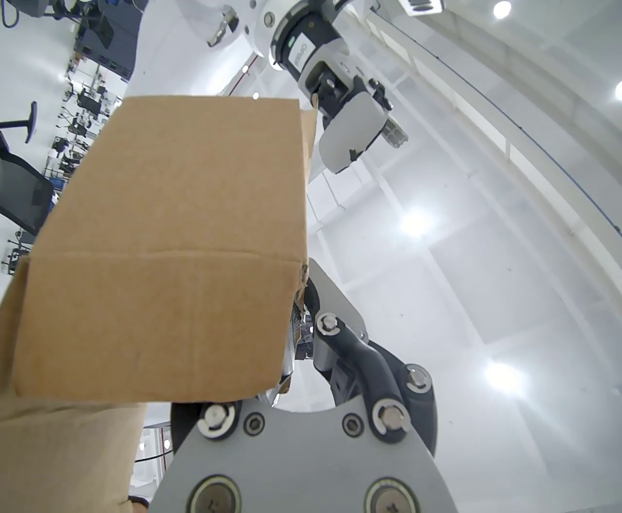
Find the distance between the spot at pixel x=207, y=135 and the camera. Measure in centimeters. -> 8.3 cm
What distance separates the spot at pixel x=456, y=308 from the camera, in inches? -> 144.6 in
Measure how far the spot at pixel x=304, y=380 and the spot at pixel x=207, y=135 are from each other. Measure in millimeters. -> 4785 mm
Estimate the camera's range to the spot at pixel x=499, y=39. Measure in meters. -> 3.308 m
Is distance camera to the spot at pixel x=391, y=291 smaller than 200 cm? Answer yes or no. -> no
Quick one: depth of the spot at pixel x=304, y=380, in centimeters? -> 431.1 cm
